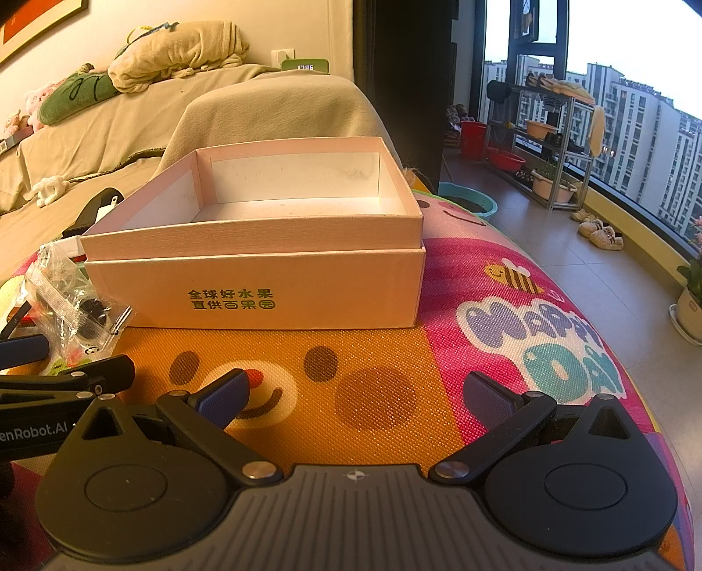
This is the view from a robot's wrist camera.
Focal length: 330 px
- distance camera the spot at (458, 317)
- about 18.9 cm
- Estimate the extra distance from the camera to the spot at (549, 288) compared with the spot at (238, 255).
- about 9.0 cm
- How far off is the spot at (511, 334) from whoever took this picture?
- about 17.8 cm
